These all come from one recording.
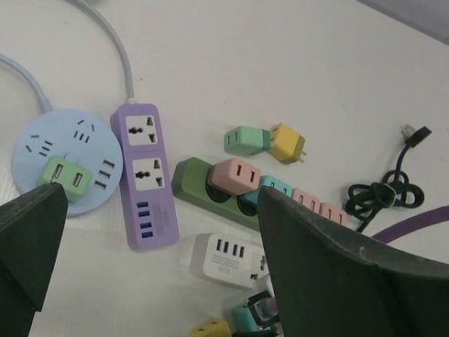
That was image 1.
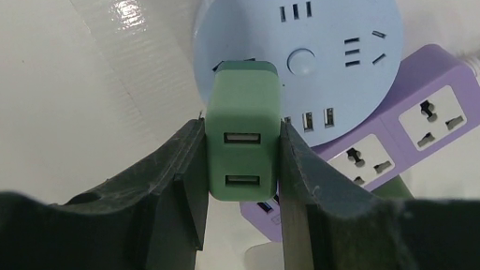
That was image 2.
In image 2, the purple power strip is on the right.
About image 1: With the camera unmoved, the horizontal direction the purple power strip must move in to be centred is right.
